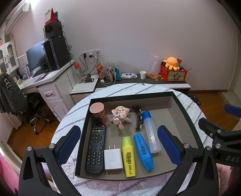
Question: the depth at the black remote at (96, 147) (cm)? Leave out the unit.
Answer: 20.3

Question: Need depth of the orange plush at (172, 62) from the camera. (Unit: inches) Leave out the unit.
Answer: 34.9

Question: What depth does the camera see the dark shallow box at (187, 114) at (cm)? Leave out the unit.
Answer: 20.1

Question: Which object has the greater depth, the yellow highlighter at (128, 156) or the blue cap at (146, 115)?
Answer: blue cap

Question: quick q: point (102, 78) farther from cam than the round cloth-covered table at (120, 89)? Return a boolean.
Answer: true

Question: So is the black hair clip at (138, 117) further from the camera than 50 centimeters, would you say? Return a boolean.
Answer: false

